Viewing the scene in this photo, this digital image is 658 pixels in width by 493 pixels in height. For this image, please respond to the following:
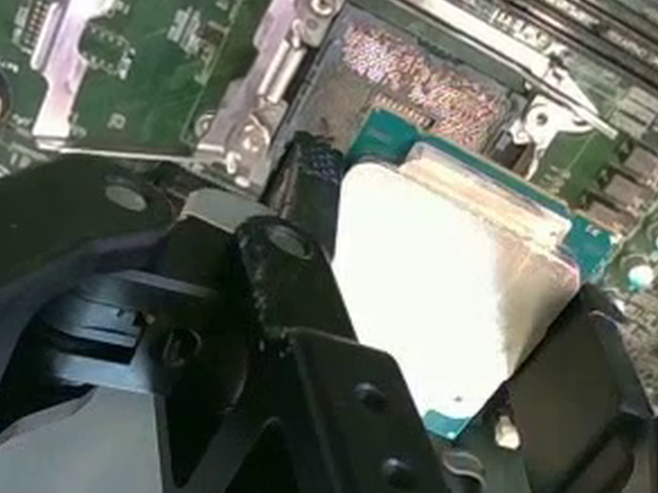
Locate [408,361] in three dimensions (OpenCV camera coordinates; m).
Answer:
(0.014, 0.020, 0.151)

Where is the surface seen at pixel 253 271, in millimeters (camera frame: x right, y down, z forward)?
(-8, 3, 103)

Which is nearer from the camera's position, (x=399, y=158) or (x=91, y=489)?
(x=399, y=158)

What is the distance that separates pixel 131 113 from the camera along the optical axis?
0.270 m

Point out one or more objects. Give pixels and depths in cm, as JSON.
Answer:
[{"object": "cpu cover", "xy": [152, 30], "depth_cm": 25.7}]

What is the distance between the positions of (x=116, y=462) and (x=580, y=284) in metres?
0.148

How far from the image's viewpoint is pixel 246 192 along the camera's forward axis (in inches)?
10.94

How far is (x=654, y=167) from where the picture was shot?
0.855 feet

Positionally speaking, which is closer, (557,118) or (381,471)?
(381,471)

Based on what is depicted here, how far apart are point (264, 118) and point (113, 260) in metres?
0.169

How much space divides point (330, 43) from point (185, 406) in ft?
0.537

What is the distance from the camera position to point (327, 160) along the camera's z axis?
13.6 cm

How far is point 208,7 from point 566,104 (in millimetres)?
105

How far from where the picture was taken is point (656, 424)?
0.117 metres

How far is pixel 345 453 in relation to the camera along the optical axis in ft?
0.249

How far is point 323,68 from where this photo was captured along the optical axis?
255mm

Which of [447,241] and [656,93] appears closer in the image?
[447,241]

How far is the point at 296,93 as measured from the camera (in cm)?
26.0
